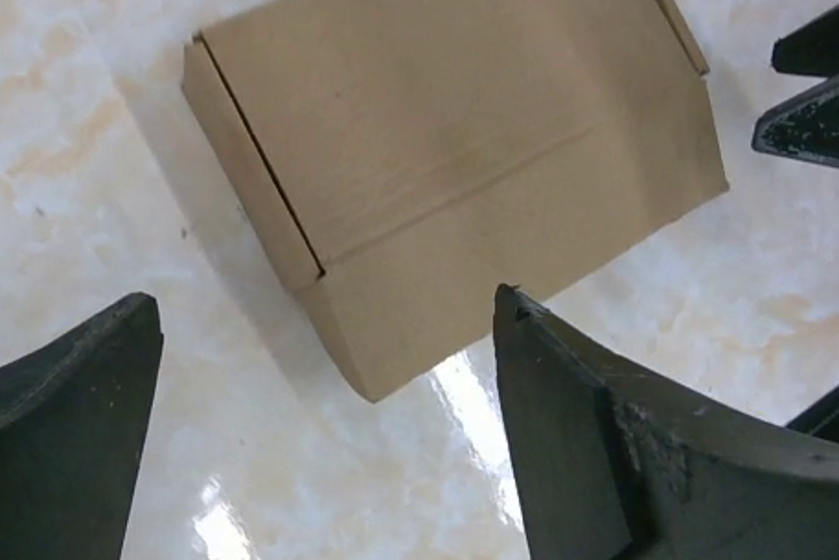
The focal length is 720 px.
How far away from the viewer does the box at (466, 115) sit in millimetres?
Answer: 255 mm.
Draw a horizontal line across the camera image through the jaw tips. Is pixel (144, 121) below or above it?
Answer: Above.
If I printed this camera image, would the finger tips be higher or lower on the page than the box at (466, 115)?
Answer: Lower.
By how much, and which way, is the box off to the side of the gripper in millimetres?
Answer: Right 50 mm.
